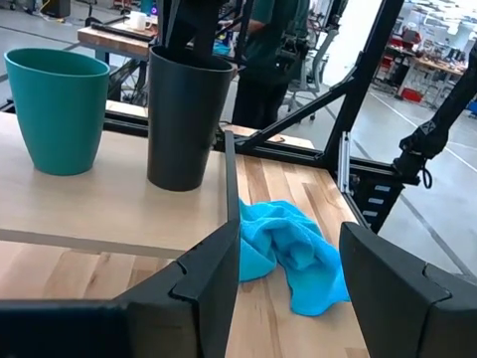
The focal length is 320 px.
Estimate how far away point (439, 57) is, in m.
5.389
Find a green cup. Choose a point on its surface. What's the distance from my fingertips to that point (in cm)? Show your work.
Where the fingertips would meet: at (296, 238), depth ~ 11.0 cm
Green cup: at (58, 79), depth ~ 25.1 cm
Ahead = object depth - fingertip depth = 25.1 - 11.0 = 14.1 cm
Right of the fingertips ~ -17.4 cm
Down from the fingertips ~ -10.0 cm
Total distance = sqrt(ahead**2 + right**2 + down**2) = sqrt(14.1**2 + (-17.4)**2 + (-10.0)**2) = 24.5 cm
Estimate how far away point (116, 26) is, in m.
1.726
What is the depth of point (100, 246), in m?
0.252
